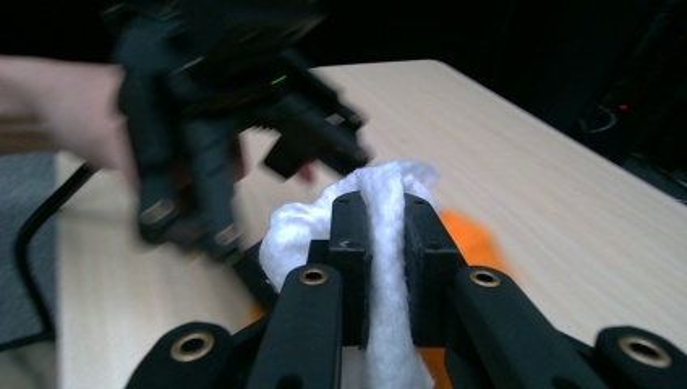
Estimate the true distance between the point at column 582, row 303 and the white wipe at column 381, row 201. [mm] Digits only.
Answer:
274
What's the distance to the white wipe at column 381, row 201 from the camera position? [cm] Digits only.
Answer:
9.1
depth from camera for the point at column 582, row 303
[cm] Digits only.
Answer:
27.8
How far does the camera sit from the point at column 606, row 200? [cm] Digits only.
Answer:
39.8
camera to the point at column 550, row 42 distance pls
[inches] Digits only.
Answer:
57.9
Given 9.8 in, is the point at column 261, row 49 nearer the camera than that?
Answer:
yes
